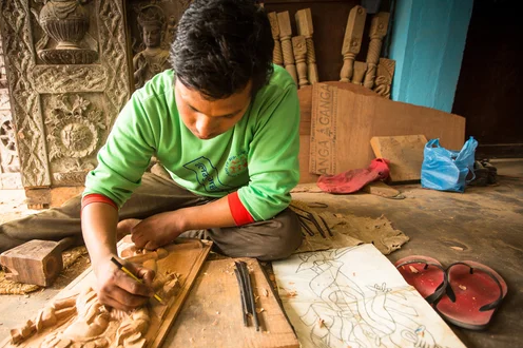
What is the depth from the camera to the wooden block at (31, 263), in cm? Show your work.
Opposite edges: (0, 263), (63, 263)
Physical span parallel to the image plane ≈ 30.8 cm
Span in the image = 63 - 0 = 63 px
Focal length ≈ 330 px
Depth = focal length * physical span / span in the image = 330 * 30.8 / 63 = 161.3 cm
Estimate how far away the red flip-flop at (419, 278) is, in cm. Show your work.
Opposite edges: (402, 258), (442, 294)
Physical span parallel to the image plane ≈ 26.5 cm
Span in the image = sqrt((442 - 402)^2 + (294 - 258)^2) = 54 px
Depth = focal length * physical span / span in the image = 330 * 26.5 / 54 = 161.9 cm
